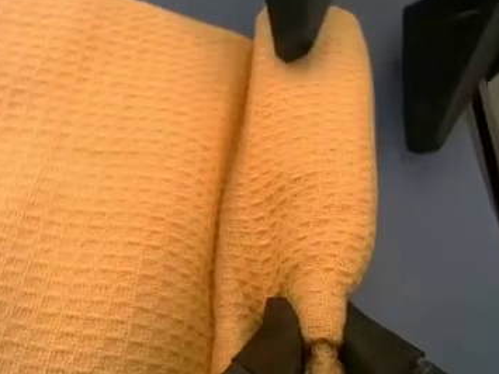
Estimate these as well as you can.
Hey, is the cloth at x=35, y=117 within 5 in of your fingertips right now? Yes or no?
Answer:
yes
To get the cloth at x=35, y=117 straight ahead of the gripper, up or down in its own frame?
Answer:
up
